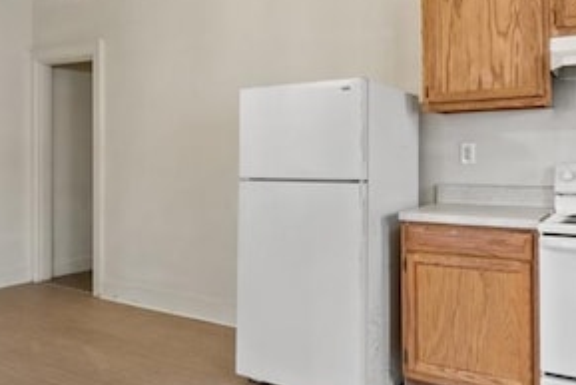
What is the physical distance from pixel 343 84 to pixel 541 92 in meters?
0.92

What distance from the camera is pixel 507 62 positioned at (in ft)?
8.94

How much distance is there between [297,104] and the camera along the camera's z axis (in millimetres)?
2879

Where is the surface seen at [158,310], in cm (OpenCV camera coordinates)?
(-101, 91, 466)

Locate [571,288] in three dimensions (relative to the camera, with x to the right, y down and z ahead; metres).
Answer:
(1.16, 0.39, 2.38)

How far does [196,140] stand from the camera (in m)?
4.41

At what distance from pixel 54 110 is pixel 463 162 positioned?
4.10 meters

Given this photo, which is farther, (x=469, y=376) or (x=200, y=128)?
(x=200, y=128)

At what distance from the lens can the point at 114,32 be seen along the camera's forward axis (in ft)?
15.9

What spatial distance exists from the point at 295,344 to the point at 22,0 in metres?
4.24

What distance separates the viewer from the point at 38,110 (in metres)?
5.43

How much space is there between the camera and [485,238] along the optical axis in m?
2.61

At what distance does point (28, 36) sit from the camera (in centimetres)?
539

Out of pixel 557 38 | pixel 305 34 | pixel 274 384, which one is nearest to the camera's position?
pixel 557 38

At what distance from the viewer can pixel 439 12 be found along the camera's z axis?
2.89 metres

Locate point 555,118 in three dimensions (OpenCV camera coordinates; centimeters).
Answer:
(137, -38, 294)

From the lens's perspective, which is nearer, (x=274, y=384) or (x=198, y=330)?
(x=274, y=384)

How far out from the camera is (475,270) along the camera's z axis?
2.64 meters

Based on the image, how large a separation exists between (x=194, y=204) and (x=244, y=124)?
151cm

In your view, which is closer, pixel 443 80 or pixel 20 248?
pixel 443 80

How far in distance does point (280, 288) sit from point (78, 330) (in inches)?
72.5

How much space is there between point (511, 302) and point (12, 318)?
3.52 metres

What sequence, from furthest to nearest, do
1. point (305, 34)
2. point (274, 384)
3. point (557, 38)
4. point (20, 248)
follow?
point (20, 248), point (305, 34), point (274, 384), point (557, 38)
